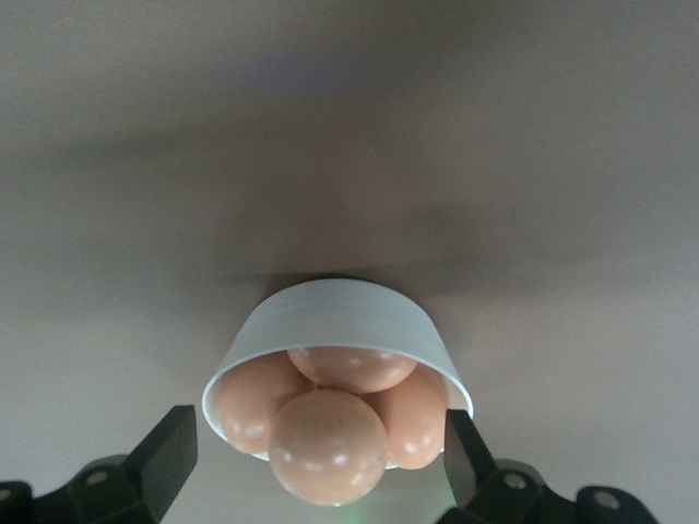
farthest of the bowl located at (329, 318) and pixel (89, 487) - the bowl located at (329, 318)
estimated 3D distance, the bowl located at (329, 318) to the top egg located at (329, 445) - 4.7 centimetres
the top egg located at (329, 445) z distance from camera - 15.4 centimetres
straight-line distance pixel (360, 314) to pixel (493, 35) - 10.2 centimetres
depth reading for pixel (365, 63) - 12.7 centimetres
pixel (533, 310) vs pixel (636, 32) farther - pixel (533, 310)
